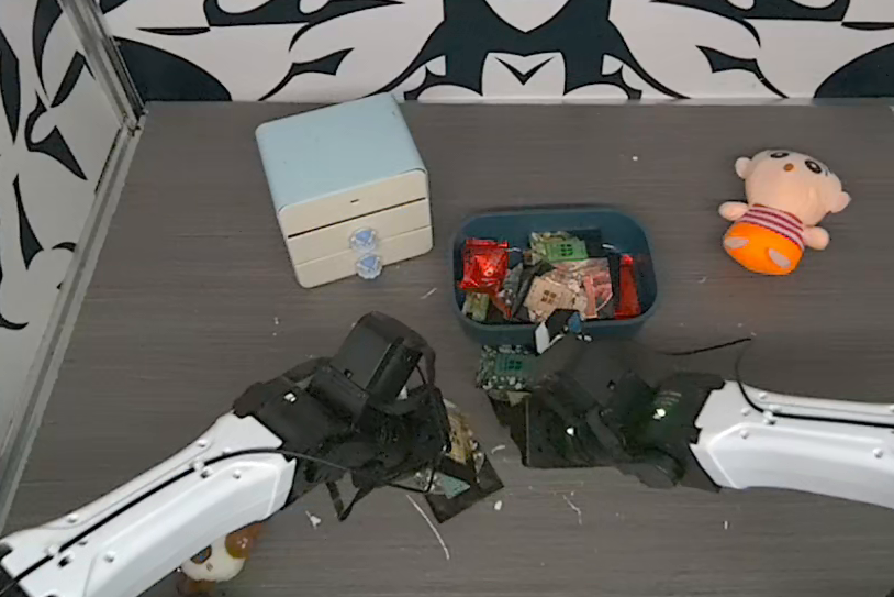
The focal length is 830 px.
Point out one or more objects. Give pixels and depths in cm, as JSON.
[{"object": "bottom red tea bag", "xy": [627, 308], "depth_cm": 99.7}, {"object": "pink baby plush doll", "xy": [790, 195], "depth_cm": 102.5}]
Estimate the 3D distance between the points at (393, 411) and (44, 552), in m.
0.319
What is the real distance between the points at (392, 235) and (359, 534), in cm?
33.1
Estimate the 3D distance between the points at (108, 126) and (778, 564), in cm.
106.0
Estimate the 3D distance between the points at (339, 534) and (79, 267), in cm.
53.2
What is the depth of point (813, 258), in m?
1.006
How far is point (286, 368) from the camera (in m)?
0.664
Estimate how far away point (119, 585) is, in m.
0.462
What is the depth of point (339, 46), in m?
1.188
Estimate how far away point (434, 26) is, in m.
1.161
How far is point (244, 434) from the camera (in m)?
0.572
